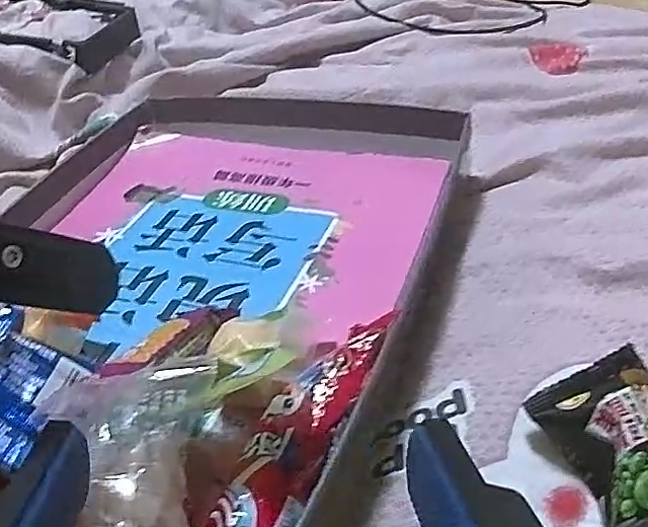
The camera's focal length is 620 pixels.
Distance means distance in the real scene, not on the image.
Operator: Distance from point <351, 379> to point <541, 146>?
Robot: 0.220 m
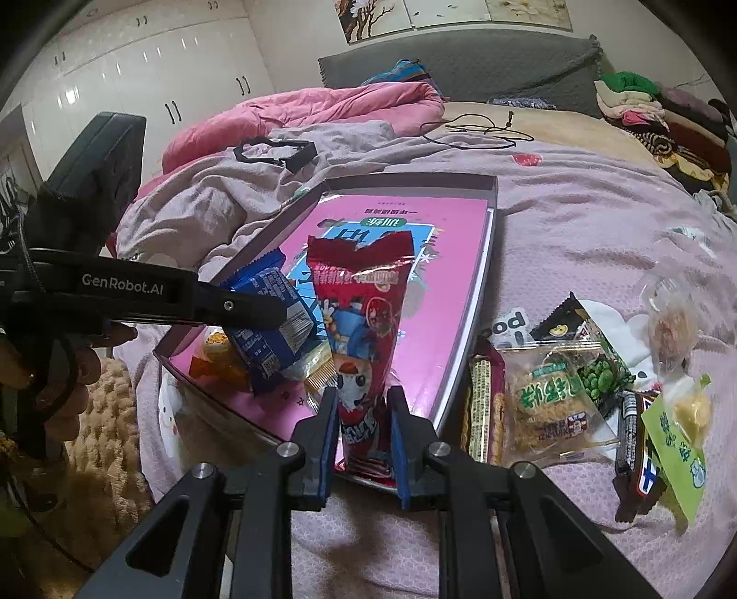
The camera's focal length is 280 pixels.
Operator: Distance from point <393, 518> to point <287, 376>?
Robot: 0.104 m
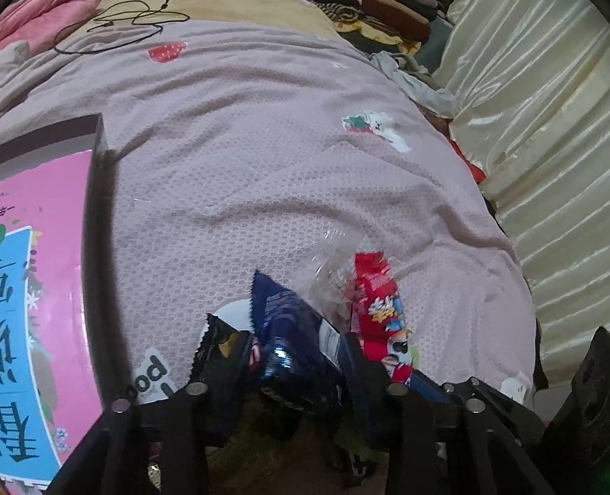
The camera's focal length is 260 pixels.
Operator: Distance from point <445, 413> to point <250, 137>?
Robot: 0.223 m
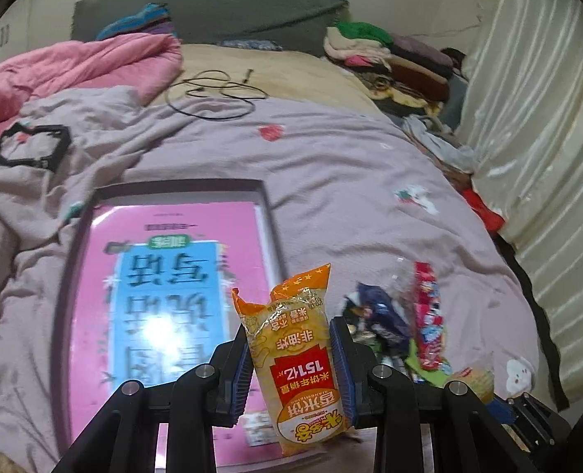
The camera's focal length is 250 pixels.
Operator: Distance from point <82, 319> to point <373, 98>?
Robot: 1.698 m
